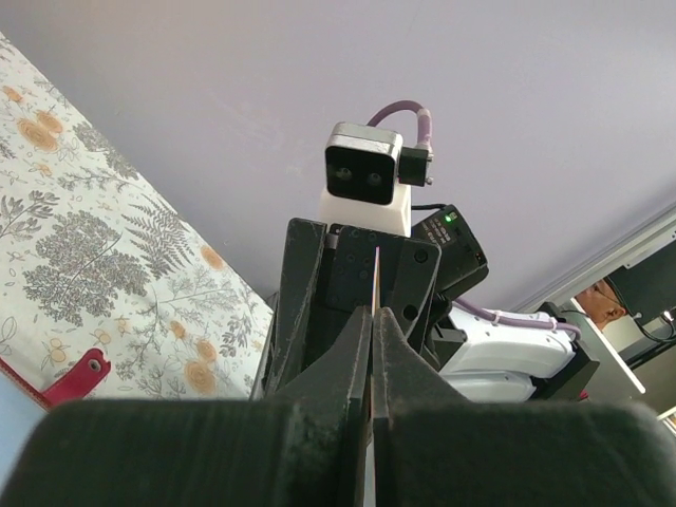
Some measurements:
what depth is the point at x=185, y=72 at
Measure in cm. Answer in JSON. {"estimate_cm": 63.6}
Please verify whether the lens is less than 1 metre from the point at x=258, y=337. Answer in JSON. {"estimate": true}
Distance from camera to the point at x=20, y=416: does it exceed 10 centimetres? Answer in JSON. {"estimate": true}
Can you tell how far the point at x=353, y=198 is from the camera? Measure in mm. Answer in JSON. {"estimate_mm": 277}
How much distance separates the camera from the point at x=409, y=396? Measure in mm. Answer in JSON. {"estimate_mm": 78}
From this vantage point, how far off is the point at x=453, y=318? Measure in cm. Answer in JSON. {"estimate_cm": 41.7}
